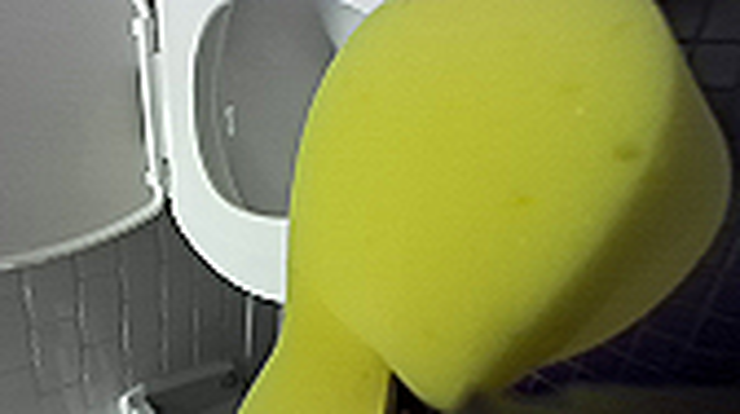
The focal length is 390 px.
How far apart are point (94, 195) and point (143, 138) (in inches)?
3.62

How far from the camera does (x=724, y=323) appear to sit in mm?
455

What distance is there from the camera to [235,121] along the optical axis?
49.5 cm

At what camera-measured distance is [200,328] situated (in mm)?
1011

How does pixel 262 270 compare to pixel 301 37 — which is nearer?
pixel 262 270

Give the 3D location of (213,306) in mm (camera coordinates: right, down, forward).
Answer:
(-388, 255, 1021)

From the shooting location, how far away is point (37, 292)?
70.6cm

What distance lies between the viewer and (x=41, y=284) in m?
0.71

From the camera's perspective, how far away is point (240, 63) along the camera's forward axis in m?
0.48

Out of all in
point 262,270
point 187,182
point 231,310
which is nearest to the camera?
point 262,270

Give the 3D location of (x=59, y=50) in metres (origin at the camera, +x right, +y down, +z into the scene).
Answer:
(-0.338, -0.180, 0.430)

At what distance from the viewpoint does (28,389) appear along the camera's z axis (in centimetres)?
74.5

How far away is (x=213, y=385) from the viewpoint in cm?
104.3

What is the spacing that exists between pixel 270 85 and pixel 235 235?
0.21 m

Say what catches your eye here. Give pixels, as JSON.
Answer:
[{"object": "sponge", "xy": [495, 191]}, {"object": "seat ring", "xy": [213, 231]}]

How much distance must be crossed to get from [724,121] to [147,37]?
68.5cm

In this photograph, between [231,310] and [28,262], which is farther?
[231,310]

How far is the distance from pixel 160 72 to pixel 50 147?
0.15m
